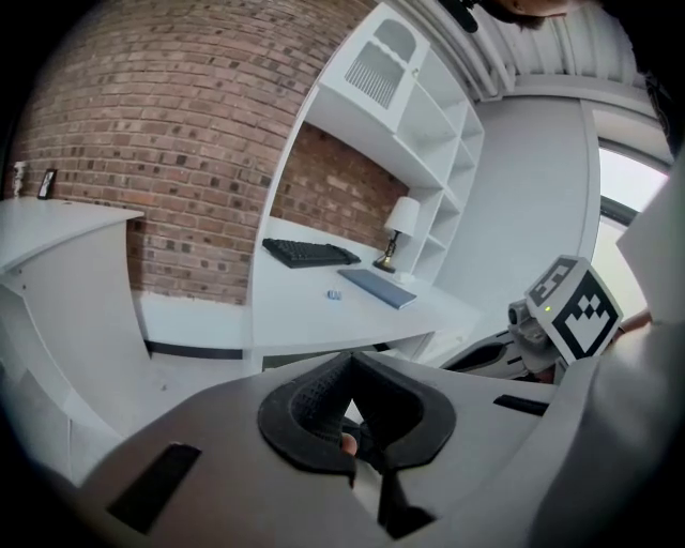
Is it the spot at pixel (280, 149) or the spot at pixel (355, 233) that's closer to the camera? spot at pixel (280, 149)
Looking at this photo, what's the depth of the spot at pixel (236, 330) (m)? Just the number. 0.749
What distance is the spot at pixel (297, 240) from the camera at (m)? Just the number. 0.689
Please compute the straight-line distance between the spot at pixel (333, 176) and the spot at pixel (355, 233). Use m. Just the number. 0.339
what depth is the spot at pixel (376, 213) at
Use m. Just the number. 0.931
